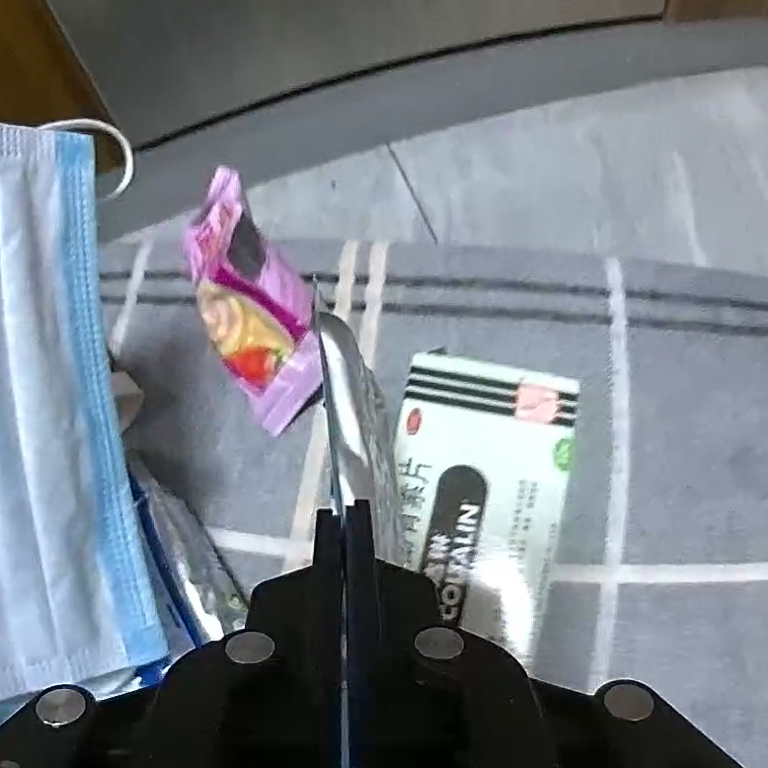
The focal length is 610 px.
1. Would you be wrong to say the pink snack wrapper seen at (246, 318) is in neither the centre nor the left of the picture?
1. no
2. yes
2. yes
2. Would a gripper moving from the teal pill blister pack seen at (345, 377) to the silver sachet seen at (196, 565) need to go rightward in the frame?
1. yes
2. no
2. no
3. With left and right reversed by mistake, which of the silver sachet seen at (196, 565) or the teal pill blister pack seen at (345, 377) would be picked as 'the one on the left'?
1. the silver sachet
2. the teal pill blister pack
2. the teal pill blister pack
